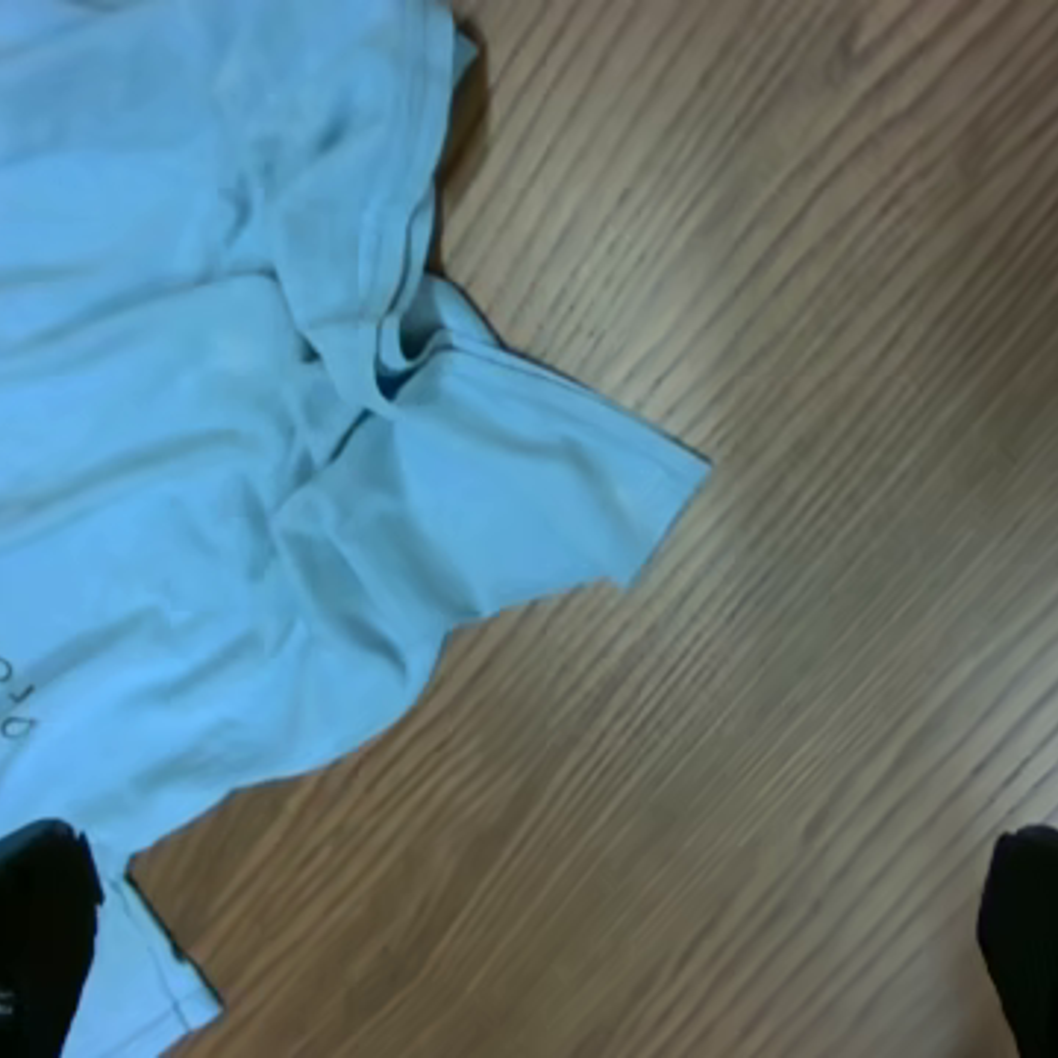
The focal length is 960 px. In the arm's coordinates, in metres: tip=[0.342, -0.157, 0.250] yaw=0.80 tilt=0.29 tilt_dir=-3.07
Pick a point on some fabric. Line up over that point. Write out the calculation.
Fabric: pixel (92, 465)
Going straight down, the gripper lands at: (697, 457)
Error right in the image ≈ -0.253 m
Error up in the image ≈ -0.015 m
Image right, in the arm's axes = (cos(yaw), sin(yaw)) = (cos(0.80), sin(0.80)) = (0.697, 0.717)
Image up, in the arm's axes = (-sin(yaw), cos(yaw)) = (-0.717, 0.697)
Move = error right · image right + error up · image up = -0.253 · (0.697, 0.717) + (-0.015) · (-0.717, 0.697) = (-0.166, -0.192) m
New position = tip + move = (0.342, -0.157) + (-0.166, -0.192) = (0.176, -0.349) m
Distance to move = √((-0.166)² + (-0.192)²) = 0.254 m
Lined up before moving (within 0.02 m)? 0.254 ≥ 0.02, so no
